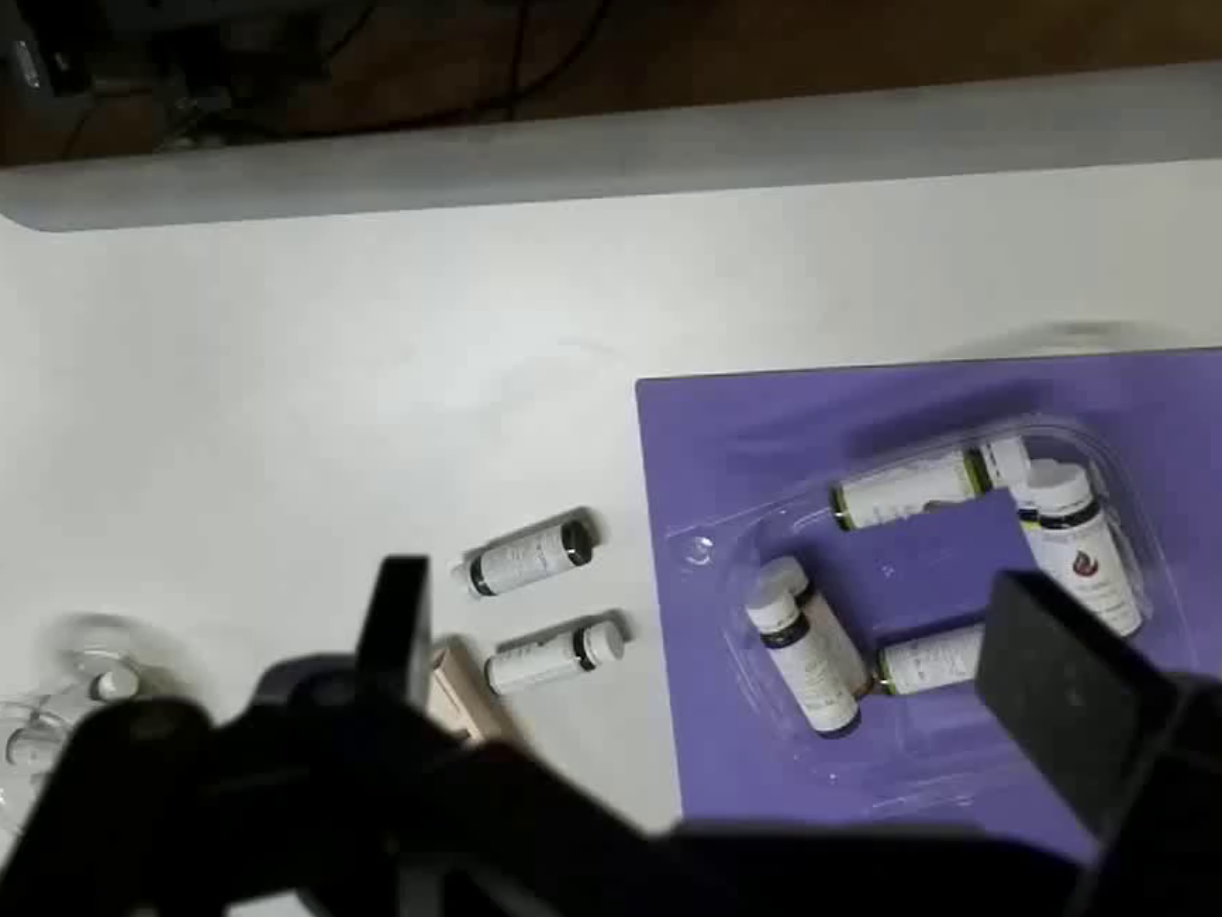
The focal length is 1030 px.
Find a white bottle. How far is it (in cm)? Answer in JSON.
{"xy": [544, 658], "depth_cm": 56.5}
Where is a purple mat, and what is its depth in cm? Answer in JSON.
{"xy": [731, 452], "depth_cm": 50.6}
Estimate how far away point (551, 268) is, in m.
0.495
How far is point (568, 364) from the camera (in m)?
0.512
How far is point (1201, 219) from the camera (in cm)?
41.2
